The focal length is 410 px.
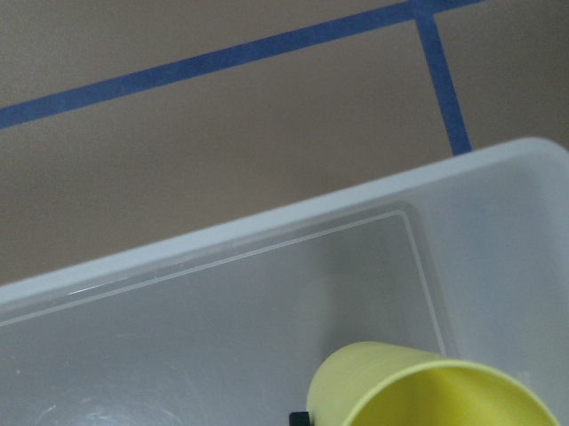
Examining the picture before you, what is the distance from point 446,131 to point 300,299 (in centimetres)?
11.2

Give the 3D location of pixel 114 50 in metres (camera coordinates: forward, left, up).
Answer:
(0.203, 0.084, 0.081)

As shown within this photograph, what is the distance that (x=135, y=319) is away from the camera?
7.93 inches

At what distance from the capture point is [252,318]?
203mm

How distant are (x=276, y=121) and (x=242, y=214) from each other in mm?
50

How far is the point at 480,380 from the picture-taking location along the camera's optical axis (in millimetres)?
158

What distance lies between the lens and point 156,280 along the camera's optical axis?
20.2 centimetres

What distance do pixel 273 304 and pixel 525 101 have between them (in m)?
0.165

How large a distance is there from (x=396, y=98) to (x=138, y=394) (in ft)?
0.638

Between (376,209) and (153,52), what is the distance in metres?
0.135

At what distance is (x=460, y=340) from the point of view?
20.7cm

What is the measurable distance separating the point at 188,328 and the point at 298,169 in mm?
95

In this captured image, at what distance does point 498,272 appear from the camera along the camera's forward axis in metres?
0.208

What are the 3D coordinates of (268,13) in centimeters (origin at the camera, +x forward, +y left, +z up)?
(20.6, 0.8, 10.1)

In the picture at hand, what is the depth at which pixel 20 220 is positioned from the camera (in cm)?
20.1

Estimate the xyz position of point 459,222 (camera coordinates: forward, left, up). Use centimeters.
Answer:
(20.8, -8.8, -0.3)

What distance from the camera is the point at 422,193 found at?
0.679ft

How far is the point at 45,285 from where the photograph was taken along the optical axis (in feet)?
0.658
